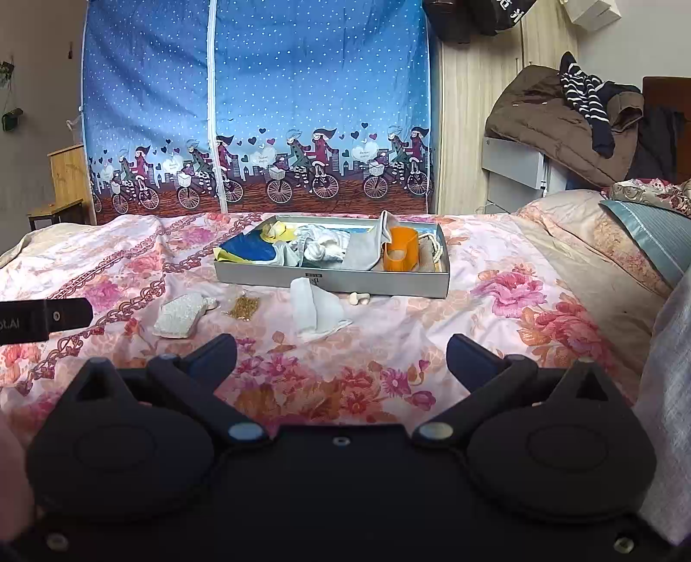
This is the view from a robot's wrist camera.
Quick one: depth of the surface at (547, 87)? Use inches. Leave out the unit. 36.2
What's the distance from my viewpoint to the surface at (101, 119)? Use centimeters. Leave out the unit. 104.9
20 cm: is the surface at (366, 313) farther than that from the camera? Yes
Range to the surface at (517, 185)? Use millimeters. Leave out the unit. 993
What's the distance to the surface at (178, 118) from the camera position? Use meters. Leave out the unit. 1.071
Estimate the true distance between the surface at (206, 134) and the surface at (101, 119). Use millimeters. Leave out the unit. 626
